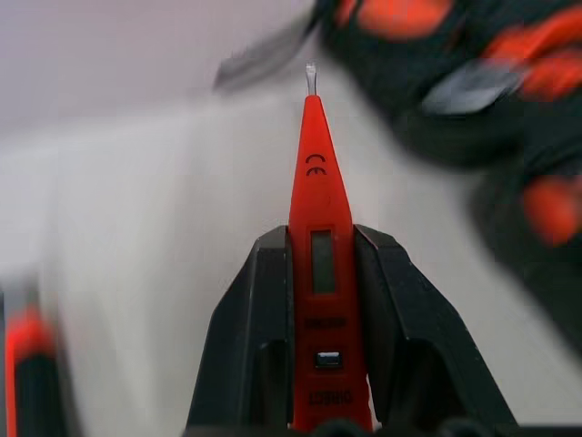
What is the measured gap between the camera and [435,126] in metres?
0.147

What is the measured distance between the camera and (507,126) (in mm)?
142

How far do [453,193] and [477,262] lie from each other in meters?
0.031

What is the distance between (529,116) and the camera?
0.462 feet

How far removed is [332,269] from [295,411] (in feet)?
0.100

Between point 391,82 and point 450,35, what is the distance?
0.040 metres

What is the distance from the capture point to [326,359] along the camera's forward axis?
75 mm

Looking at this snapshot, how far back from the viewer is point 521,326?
11.7 cm

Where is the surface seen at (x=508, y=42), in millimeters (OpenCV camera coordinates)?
(102, -84, 167)

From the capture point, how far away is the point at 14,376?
0.110 meters

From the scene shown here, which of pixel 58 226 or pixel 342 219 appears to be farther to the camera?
pixel 58 226

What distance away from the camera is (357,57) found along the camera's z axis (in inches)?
6.89

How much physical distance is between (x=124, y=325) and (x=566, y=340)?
0.145 metres

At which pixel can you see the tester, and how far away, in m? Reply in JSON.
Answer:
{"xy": [317, 228], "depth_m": 0.087}

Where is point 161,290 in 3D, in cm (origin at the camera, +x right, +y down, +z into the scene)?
(-4.7, 2.6, 12.9)

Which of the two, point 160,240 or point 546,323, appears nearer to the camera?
point 546,323

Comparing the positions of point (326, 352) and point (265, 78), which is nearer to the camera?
point (326, 352)

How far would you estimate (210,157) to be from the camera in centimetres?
16.6
